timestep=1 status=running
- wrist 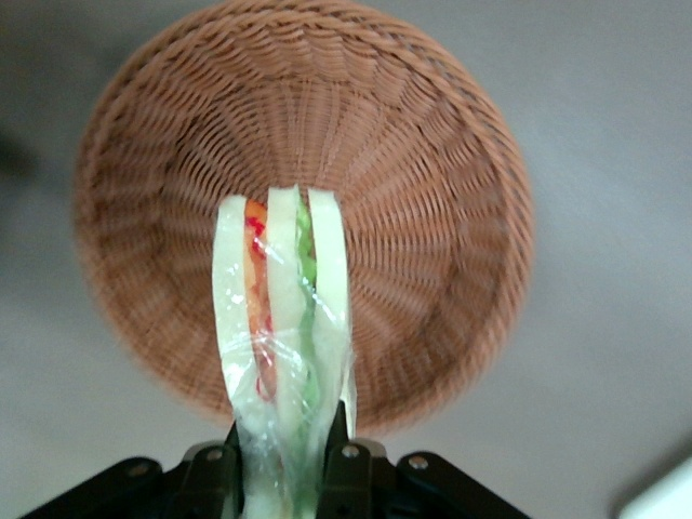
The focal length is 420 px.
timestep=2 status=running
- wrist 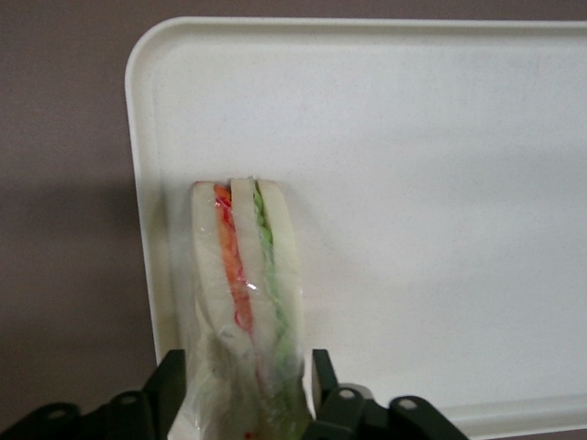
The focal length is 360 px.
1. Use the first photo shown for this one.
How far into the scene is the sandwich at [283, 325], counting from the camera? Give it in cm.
13.4 centimetres.
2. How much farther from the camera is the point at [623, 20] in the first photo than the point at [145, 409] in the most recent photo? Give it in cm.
14.8 centimetres.
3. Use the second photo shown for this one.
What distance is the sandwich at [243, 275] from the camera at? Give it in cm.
15.7 centimetres.
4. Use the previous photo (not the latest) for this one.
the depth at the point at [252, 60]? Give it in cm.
24.8 centimetres.
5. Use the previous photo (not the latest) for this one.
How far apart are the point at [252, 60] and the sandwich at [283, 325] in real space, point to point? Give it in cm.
18.5 centimetres.
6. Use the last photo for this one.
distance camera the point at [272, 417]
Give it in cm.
13.8 centimetres.
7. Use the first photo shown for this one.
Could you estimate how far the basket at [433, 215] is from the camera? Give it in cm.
28.8 centimetres.
